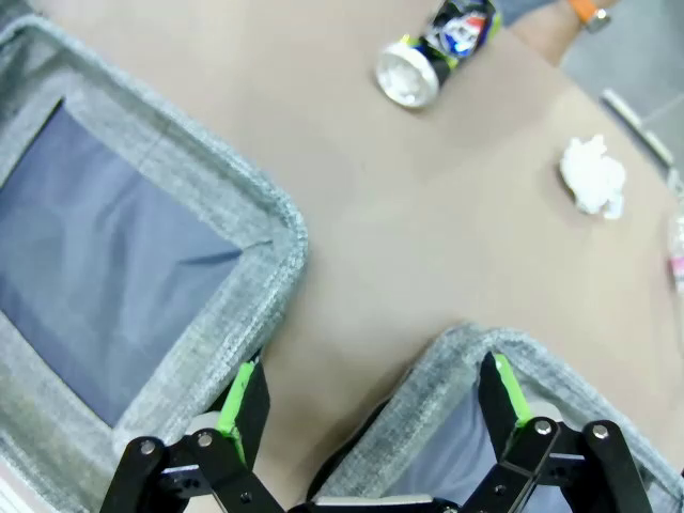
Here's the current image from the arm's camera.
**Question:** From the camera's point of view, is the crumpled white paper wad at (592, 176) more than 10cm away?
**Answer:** Yes.

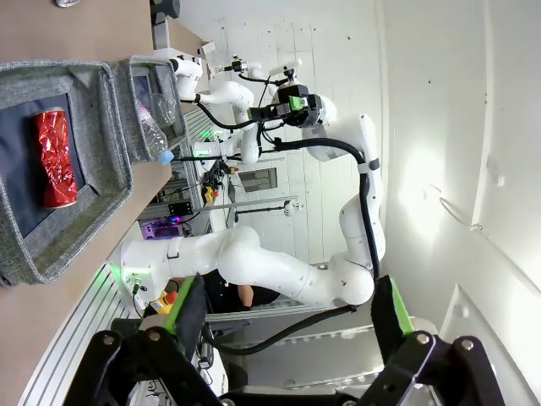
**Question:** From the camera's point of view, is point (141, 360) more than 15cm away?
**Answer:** No.

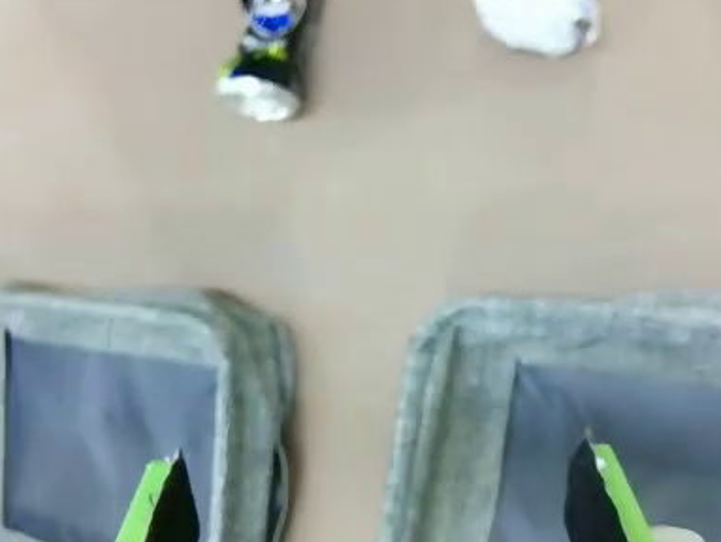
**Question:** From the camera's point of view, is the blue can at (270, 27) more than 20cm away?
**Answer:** Yes.

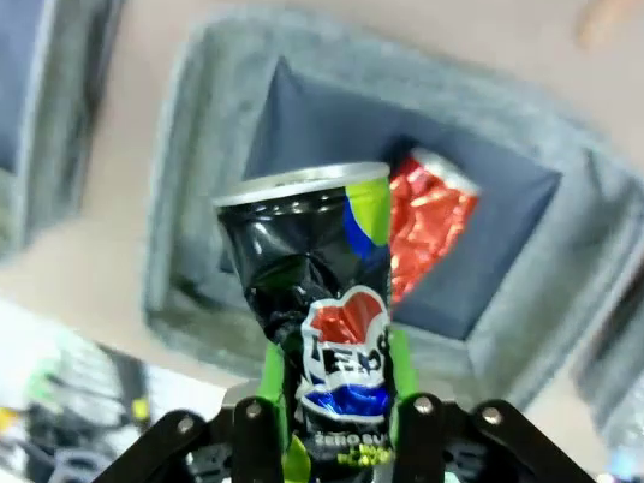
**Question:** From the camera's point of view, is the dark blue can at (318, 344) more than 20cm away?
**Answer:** No.

